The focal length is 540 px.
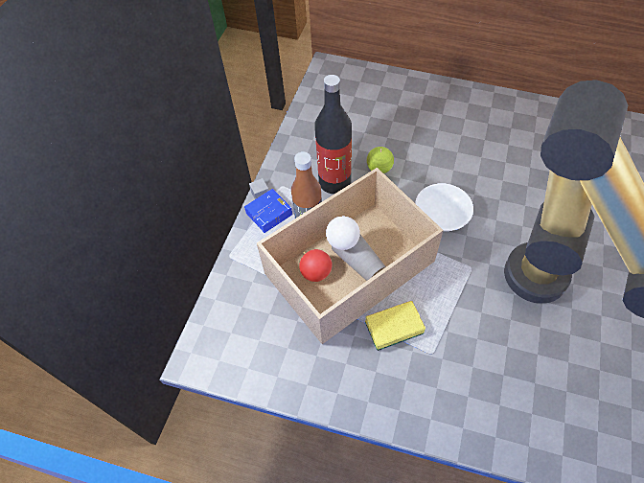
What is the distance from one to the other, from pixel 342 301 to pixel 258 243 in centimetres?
20.1

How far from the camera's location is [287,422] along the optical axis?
189.3cm

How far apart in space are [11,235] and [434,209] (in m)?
0.843

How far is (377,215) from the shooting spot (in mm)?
1197

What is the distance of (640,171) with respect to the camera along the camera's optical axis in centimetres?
124.1

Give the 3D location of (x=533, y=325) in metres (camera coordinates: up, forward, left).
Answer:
(-0.167, 1.047, -0.420)

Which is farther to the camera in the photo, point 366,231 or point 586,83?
point 366,231

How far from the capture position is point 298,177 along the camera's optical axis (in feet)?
3.363

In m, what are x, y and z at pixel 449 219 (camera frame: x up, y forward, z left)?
(0.048, 1.184, -0.285)

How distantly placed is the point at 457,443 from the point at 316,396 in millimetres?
265

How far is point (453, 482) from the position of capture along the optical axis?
176.1 cm

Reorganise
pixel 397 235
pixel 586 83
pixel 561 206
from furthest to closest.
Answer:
pixel 397 235 → pixel 561 206 → pixel 586 83

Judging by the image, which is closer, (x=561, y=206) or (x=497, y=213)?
(x=561, y=206)

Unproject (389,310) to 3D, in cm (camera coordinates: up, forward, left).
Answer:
(-13.6, 104.6, -13.2)

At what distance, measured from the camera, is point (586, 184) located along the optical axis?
0.785 metres

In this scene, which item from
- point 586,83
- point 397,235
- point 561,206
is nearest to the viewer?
point 586,83

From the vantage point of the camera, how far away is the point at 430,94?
4.600 ft

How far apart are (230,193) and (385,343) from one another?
1.141 m

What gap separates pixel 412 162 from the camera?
1.281m

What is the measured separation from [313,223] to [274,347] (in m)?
0.259

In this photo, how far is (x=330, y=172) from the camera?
1174 mm

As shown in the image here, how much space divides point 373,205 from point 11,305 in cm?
74.9
